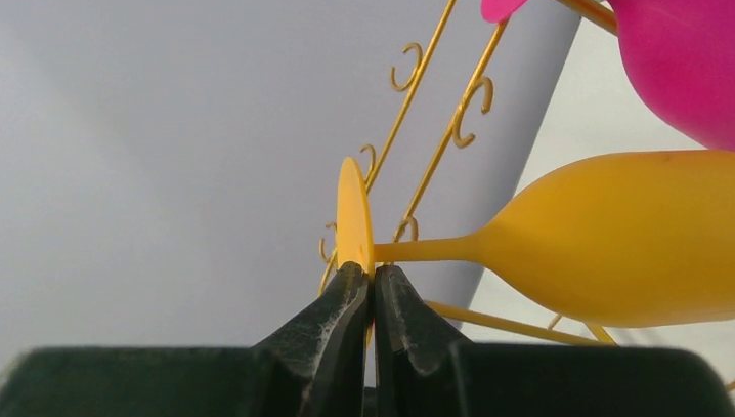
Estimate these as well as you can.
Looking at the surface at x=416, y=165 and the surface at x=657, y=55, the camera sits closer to the surface at x=657, y=55.
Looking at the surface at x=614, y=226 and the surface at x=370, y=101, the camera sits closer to the surface at x=614, y=226.
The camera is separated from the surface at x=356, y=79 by 67 centimeters.
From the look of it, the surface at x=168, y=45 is 60 centimeters from the camera.
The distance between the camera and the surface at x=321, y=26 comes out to 64 centimeters.
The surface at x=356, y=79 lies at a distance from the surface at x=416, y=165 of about 17 centimeters.
